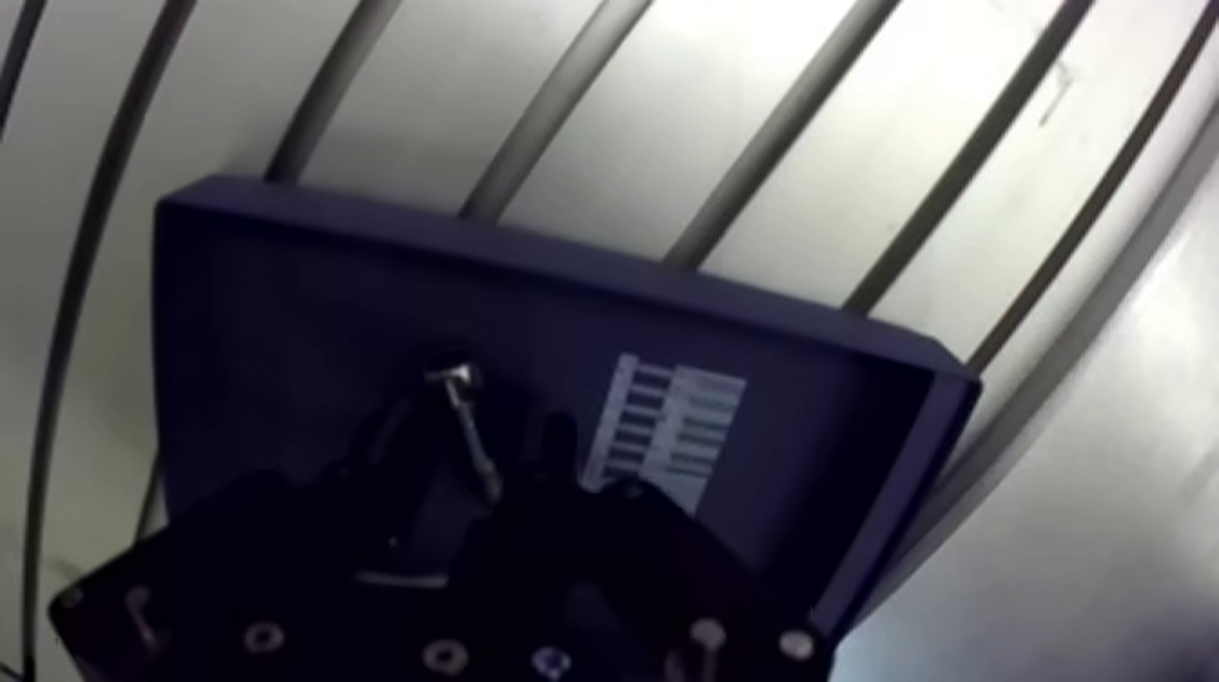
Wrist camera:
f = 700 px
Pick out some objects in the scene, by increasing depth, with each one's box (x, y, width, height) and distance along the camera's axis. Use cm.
small metal part: [243, 622, 44, 33], 7.9 cm
small metal part: [778, 629, 38, 33], 8.9 cm
small metal part: [125, 586, 36, 67], 9.1 cm
small metal part: [424, 363, 78, 141], 16.8 cm
dark blue box: [154, 178, 826, 459], 19.6 cm

